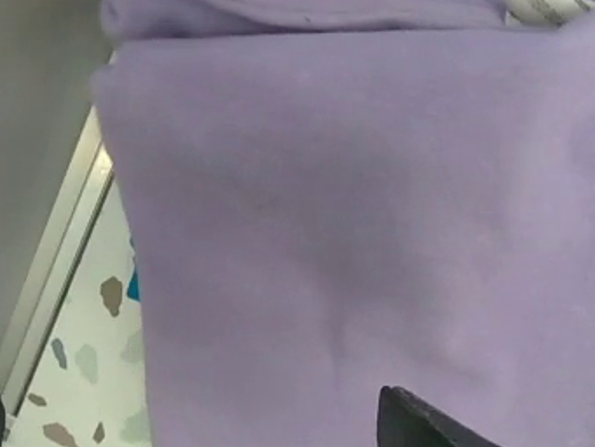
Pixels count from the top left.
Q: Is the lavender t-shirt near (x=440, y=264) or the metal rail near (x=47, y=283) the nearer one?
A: The lavender t-shirt.
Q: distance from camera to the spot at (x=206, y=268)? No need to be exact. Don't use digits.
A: Two hundred twenty-two millimetres.
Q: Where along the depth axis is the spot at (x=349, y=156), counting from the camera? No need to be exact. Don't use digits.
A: Two hundred millimetres.
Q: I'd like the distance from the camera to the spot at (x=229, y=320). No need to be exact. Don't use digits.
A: Two hundred twenty-nine millimetres.
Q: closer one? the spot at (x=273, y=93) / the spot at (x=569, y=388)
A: The spot at (x=273, y=93).
